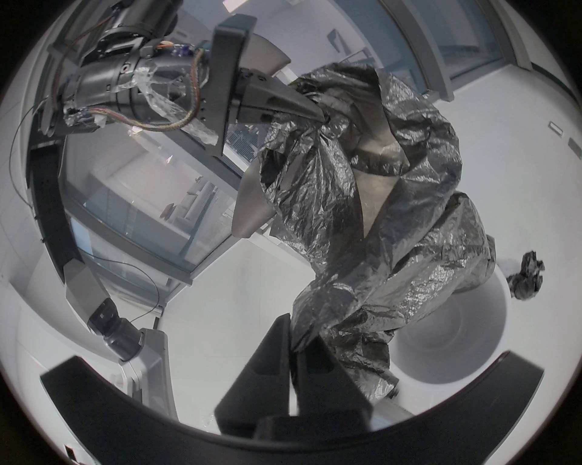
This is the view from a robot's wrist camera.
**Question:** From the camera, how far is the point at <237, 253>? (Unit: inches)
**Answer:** 48.2 inches

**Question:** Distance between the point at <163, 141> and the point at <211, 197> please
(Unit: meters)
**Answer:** 0.543 meters

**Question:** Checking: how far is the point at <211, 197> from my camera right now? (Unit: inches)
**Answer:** 44.3 inches

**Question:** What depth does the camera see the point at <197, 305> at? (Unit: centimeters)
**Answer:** 128.6 centimeters

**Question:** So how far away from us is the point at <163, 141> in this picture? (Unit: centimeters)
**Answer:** 63.9 centimeters

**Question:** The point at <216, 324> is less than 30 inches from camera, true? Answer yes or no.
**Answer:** no

